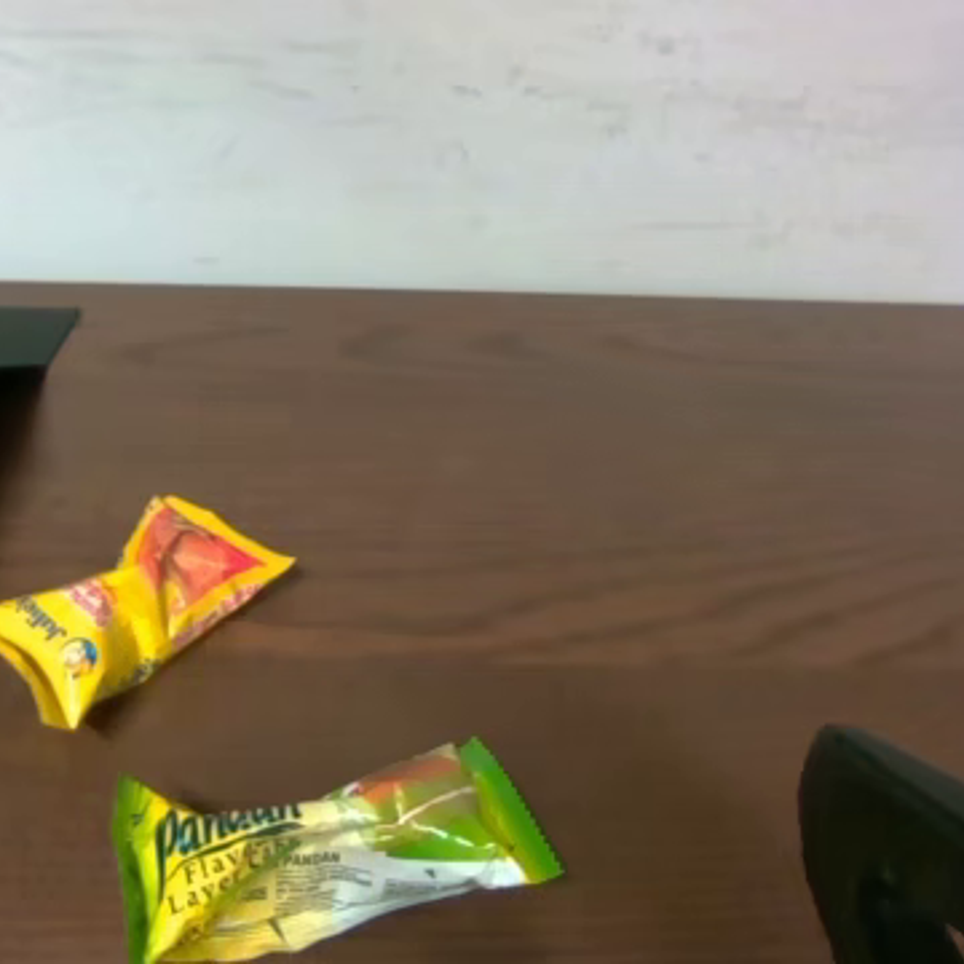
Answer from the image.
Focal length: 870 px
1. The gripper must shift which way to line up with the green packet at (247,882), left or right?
Left
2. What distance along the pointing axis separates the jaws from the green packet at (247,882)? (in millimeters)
91 millimeters
